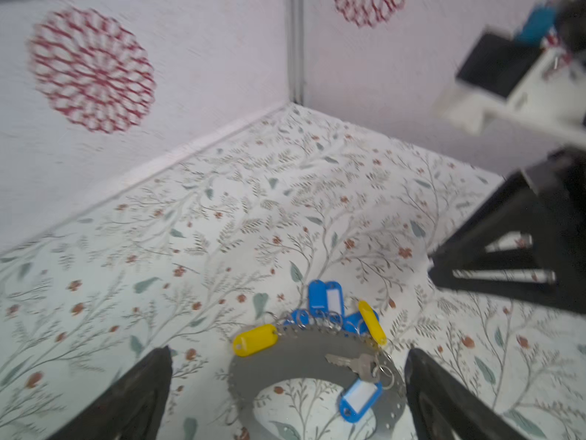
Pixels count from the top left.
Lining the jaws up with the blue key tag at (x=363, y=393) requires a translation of 8 cm right and 16 cm down.
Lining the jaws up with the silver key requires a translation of 8 cm right and 15 cm down.
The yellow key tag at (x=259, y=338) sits 19 cm from the gripper's fingertips.
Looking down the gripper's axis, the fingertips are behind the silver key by 10 cm.
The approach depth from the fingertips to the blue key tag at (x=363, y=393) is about 8 cm.
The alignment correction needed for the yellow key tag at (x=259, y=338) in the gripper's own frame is 3 cm left and 14 cm down.
